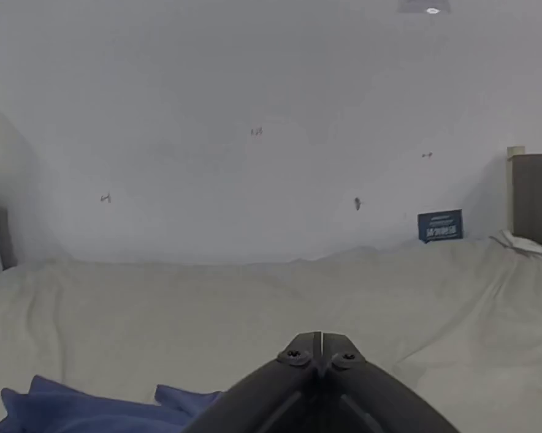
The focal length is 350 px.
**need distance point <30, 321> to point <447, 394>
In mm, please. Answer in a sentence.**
Measured point to point, point <30, 321> and point <447, 394> are 885 mm apart.

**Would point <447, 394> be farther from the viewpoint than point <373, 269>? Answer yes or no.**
no

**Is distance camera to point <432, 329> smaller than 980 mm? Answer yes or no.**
yes

